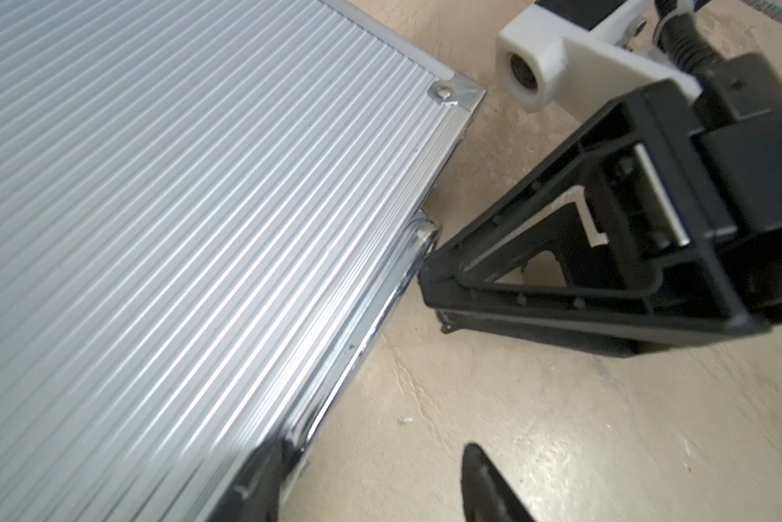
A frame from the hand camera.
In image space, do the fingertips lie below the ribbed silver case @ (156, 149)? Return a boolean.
true
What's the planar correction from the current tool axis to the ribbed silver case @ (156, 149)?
left 7.4 cm, then up 6.0 cm
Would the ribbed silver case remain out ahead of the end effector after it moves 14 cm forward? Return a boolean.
false
